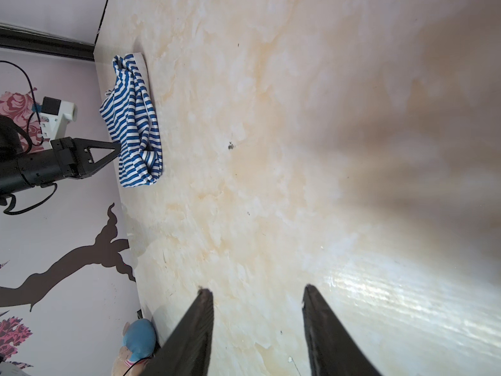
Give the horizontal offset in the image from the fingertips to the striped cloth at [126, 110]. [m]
Left by 0.201 meters
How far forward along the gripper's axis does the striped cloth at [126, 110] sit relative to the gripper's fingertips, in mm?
About 285 millimeters
